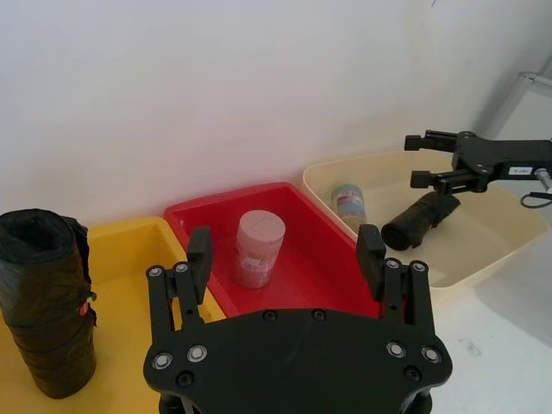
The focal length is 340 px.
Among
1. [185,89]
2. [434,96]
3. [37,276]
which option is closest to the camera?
[37,276]

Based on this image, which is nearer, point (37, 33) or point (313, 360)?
point (313, 360)

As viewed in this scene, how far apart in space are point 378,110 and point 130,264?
0.440 meters

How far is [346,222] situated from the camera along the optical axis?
501 mm

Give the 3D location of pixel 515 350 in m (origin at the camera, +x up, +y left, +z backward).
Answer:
(-0.194, -0.325, -0.455)

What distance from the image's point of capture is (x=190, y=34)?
0.285m

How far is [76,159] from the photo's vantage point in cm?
28.8

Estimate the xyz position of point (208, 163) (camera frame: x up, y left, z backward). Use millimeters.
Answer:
(50, 75, -380)

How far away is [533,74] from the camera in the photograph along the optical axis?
0.868 metres

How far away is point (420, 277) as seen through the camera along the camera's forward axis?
0.476 ft

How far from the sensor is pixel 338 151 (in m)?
0.550

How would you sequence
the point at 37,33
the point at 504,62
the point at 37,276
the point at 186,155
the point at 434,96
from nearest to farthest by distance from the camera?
the point at 37,276, the point at 37,33, the point at 186,155, the point at 434,96, the point at 504,62

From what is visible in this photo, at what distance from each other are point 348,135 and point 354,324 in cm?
46.7

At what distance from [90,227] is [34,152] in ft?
0.314

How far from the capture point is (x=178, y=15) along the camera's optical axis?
27.0cm

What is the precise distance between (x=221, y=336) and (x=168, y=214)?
286mm

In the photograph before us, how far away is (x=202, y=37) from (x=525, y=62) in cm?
95.0

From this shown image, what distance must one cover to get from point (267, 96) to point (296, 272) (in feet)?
0.737

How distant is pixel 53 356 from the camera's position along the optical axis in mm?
222

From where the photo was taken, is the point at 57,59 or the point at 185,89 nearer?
the point at 57,59

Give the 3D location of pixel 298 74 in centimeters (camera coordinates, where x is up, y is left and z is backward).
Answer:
(15.6, -2.8, -39.7)

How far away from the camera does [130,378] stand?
0.944ft
